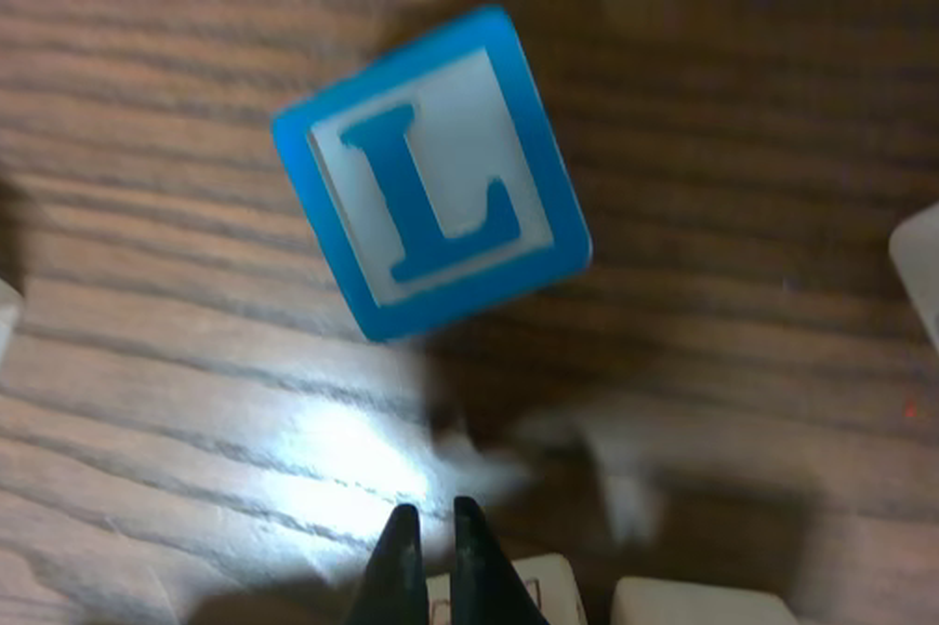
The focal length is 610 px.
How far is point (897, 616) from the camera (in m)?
0.107
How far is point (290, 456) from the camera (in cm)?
11.5
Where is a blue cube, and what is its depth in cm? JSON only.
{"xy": [419, 147], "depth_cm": 6.9}
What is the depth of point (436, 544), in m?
0.116
